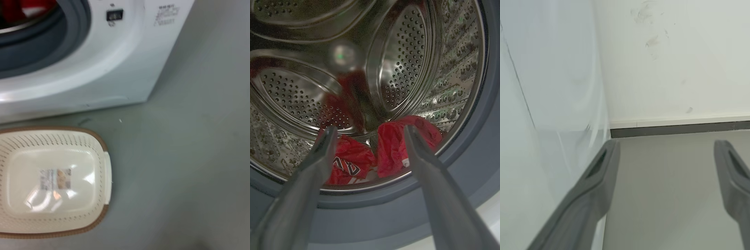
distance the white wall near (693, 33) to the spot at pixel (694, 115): 31.3 cm
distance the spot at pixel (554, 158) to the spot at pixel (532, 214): 8.9 cm
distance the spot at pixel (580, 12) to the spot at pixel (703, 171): 58.6 cm
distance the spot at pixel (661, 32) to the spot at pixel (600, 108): 33.9 cm
